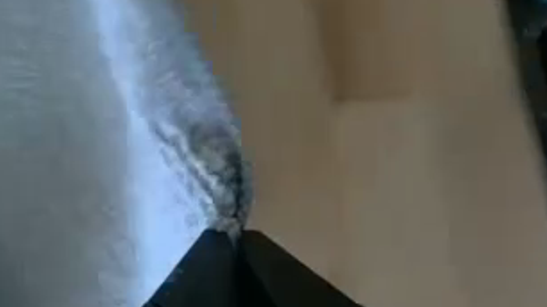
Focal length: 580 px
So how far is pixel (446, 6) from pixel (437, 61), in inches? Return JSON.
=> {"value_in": 1.2}
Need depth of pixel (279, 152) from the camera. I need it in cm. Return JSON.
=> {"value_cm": 24.9}
